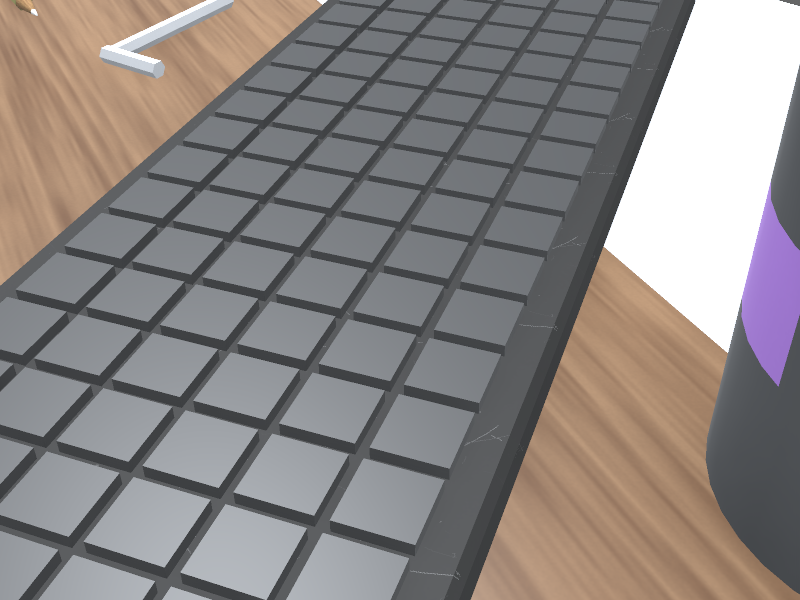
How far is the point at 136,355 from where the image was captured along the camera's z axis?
21.6 centimetres

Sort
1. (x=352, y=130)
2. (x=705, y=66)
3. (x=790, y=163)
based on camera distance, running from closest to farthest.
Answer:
(x=790, y=163) → (x=352, y=130) → (x=705, y=66)

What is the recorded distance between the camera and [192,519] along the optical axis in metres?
0.181

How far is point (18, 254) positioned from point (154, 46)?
0.138 metres

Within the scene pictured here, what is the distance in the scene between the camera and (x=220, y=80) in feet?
1.190

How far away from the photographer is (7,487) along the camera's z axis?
7.47 inches

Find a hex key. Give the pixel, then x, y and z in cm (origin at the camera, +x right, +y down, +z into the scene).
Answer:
(155, 35), at (-9.2, -9.9, 38.5)

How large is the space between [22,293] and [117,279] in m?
0.021

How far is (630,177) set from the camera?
1.019ft

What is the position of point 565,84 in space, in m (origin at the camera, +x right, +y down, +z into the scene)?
(0.053, -0.069, 0.327)

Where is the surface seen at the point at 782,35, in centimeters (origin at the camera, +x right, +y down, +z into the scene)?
(14.8, -10.2, 39.6)

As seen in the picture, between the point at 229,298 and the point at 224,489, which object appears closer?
the point at 224,489

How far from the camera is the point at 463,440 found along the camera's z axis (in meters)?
0.197

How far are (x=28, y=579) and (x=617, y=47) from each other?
255 millimetres

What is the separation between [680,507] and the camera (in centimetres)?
20.5

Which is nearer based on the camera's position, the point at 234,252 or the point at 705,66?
the point at 234,252

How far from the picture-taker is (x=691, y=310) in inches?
10.16

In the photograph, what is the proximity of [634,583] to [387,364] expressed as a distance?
0.065 m
